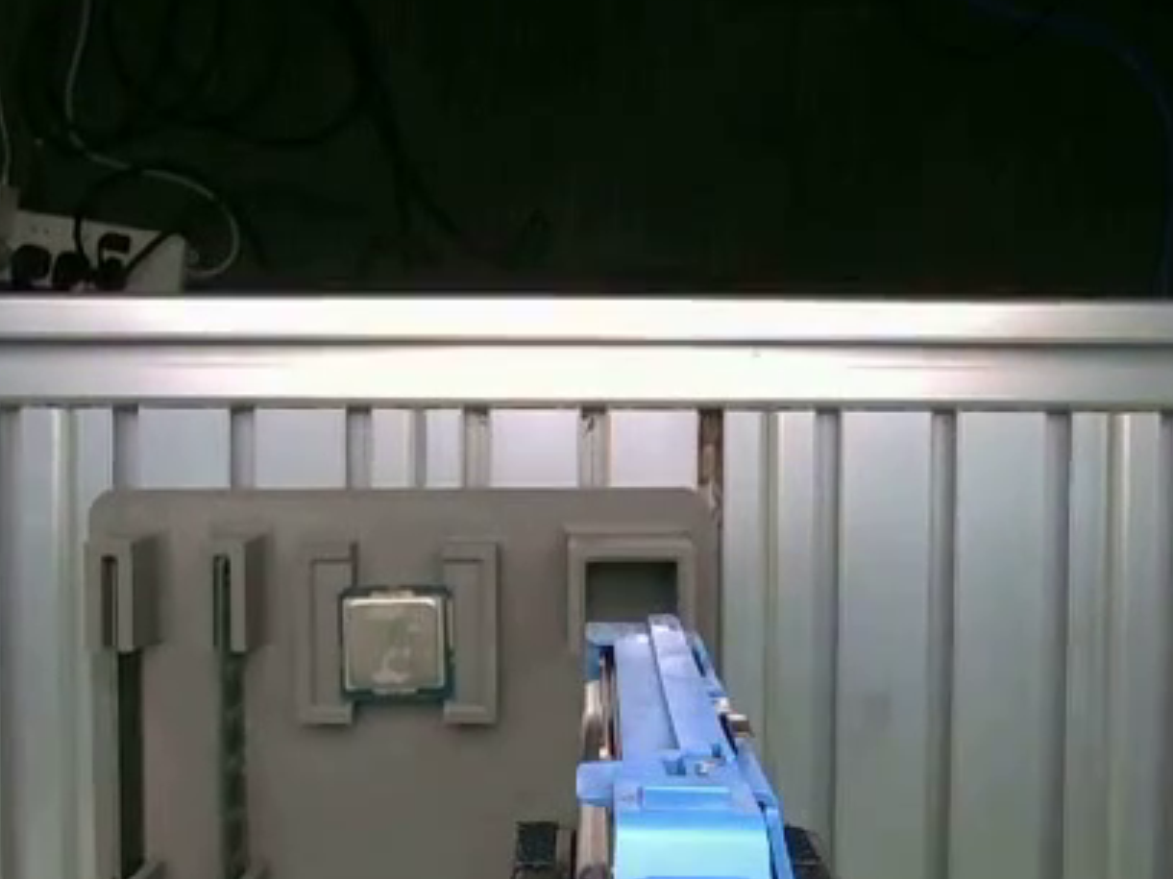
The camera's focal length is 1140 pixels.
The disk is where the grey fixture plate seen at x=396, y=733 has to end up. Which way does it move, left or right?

Right.

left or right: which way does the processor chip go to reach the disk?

Right.

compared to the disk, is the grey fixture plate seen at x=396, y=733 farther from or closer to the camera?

Farther.

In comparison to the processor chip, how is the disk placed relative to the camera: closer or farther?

Closer.

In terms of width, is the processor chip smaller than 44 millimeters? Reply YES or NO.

YES.

